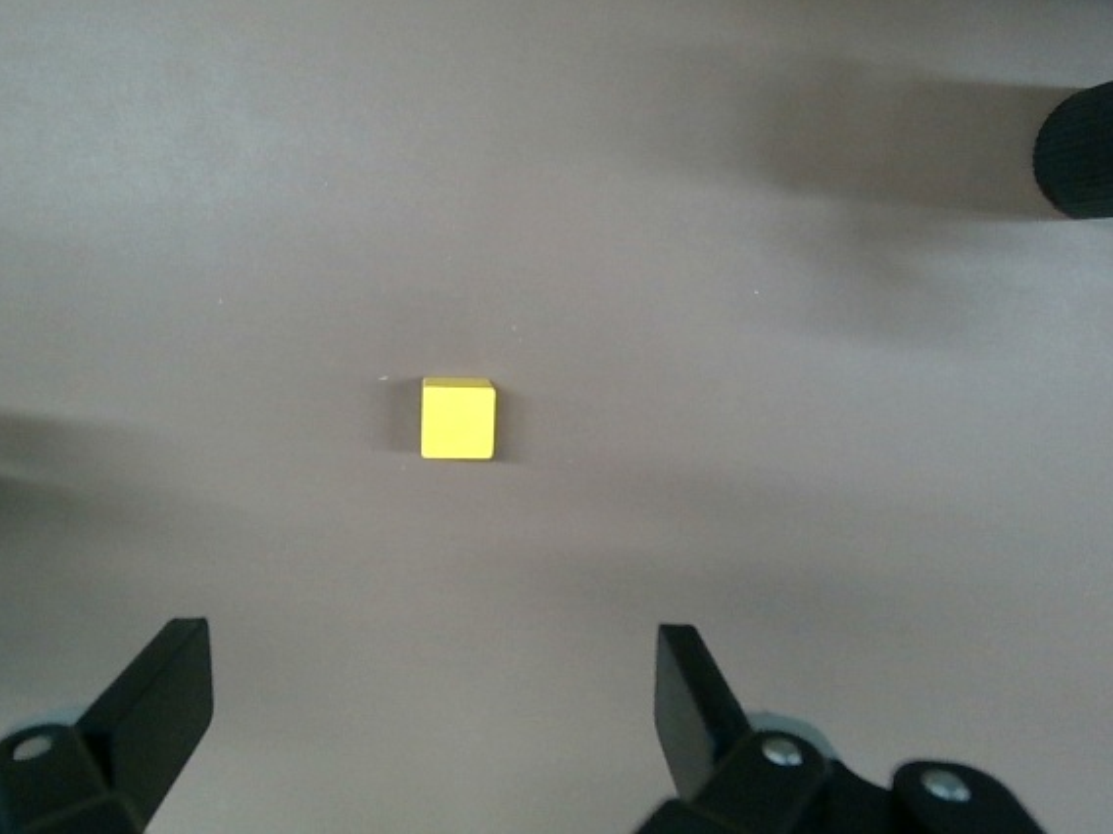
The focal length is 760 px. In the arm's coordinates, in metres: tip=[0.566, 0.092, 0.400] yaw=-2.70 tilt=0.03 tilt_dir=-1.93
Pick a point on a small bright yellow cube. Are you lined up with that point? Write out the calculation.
Small bright yellow cube: pixel (457, 404)
Spot straight below the gripper: (457, 406)
Offset right in the image ≈ 0.000 m
Offset up in the image ≈ 0.001 m
Image right, in the arm's axes = (cos(yaw), sin(yaw)) = (cos(-2.70), sin(-2.70)) = (-0.904, -0.427)
Image up, in the arm's axes = (-sin(yaw), cos(yaw)) = (0.427, -0.904)
Move = offset right × image right + offset up × image up = 0.000 × (-0.904, -0.427) + 0.001 × (0.427, -0.904) = (0.000, -0.001) m
New position = tip + move = (0.566, 0.092) + (0.000, -0.001) = (0.566, 0.091) m
Length of the move = √(0.000² + (-0.001)²) = 0.001 m
Lined up (within 0.02 m)? 0.001 < 0.02, so yes
